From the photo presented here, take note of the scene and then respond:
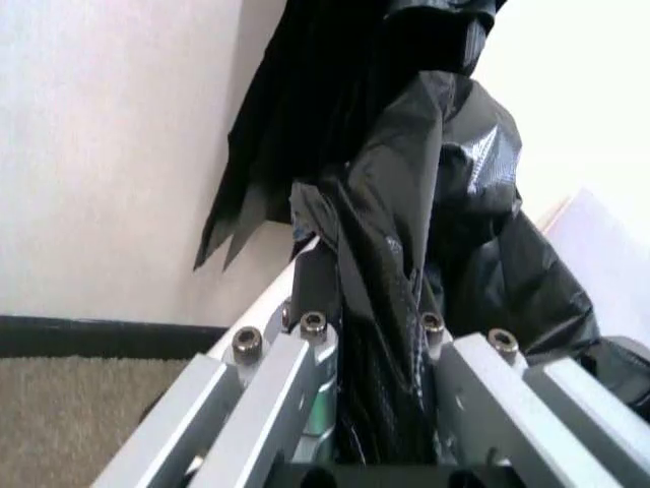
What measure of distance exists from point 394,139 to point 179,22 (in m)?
0.246

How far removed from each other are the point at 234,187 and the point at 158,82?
10.7cm

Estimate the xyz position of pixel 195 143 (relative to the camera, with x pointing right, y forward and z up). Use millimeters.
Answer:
(-134, 340, 79)

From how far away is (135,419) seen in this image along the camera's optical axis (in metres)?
0.422

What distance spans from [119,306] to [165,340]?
0.077 metres

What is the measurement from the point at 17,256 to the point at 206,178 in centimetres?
19.6

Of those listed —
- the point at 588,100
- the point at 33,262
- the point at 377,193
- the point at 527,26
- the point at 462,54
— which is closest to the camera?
the point at 377,193

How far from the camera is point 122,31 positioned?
271 mm

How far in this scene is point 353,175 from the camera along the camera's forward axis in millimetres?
126

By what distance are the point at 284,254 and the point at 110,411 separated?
26.6cm

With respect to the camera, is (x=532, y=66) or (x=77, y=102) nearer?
(x=77, y=102)

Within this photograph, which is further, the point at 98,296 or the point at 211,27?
the point at 98,296

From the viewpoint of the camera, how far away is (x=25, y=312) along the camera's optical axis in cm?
36.8

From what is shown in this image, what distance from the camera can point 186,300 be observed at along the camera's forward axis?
1.458 feet

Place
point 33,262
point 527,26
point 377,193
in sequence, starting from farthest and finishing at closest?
point 527,26
point 33,262
point 377,193

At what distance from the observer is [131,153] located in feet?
1.056

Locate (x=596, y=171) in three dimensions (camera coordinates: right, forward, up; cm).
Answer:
(53.5, 64.8, 11.0)

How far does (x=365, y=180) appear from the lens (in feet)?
0.403

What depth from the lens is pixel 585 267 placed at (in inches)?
24.77

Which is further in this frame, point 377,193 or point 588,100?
point 588,100

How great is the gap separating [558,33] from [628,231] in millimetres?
334

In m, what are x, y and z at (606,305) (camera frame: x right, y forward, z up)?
(0.511, 0.597, -0.081)

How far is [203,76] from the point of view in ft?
1.021
